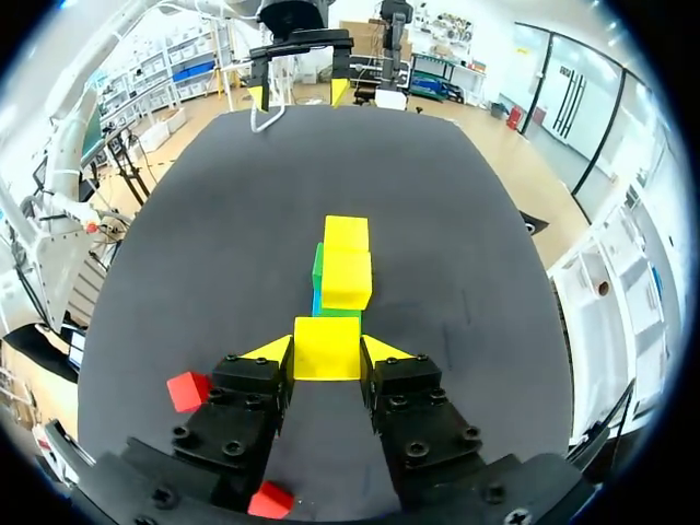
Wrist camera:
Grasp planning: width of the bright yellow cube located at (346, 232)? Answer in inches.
Approximately 1.1 in.
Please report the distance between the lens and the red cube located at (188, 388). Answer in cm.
Approximately 13.8 cm.
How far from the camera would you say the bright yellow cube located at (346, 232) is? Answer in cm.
Approximately 15.7 cm.
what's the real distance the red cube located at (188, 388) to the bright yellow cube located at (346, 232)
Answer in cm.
Approximately 18.0 cm.
